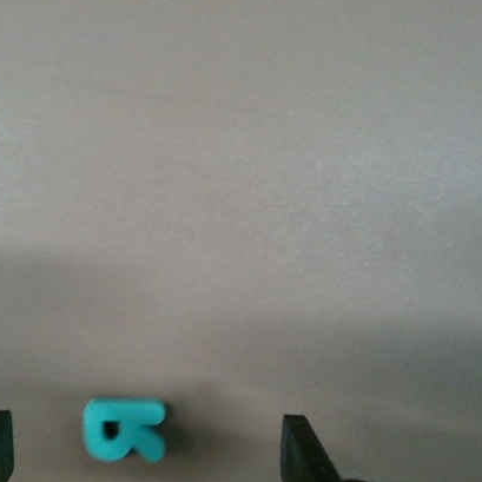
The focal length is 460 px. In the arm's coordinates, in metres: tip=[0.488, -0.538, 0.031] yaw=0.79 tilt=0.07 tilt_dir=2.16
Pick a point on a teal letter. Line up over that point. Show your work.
Teal letter: at (124, 431)
Spot straight below the gripper: (151, 410)
Offset right in the picture ≈ -0.012 m
Offset up in the picture ≈ -0.009 m
Picture right, in the arm's axes = (cos(yaw), sin(yaw)) = (cos(0.79), sin(0.79)) = (0.704, 0.710)
Picture up, in the arm's axes = (-sin(yaw), cos(yaw)) = (-0.710, 0.704)
Move = offset right × picture right + offset up × picture up = -0.012 × (0.704, 0.710) + (-0.009) × (-0.710, 0.704) = (-0.002, -0.015) m
Target = tip + move = (0.488, -0.538) + (-0.002, -0.015) = (0.486, -0.553) m
Distance to move = √((-0.002)² + (-0.015)²) = 0.015 m
Lined up already (within 0.02 m)? 0.015 < 0.02, so yes
